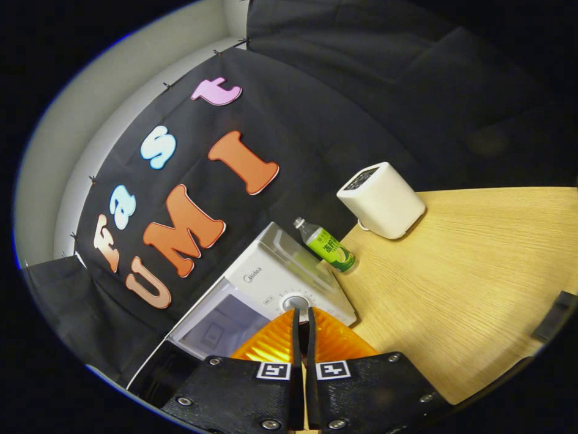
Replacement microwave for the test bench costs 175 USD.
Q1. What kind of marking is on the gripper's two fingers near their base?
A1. Black-and-white square fiducial tags

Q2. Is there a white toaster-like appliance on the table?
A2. Yes, a white toaster-like appliance is sitting on the table.

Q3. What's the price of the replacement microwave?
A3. 175 USD

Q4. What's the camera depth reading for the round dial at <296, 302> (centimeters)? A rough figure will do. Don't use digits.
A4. Twenty-seven centimetres.

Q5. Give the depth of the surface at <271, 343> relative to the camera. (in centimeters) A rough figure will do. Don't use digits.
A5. Nine centimetres.

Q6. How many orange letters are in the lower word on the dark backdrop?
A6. Four letters

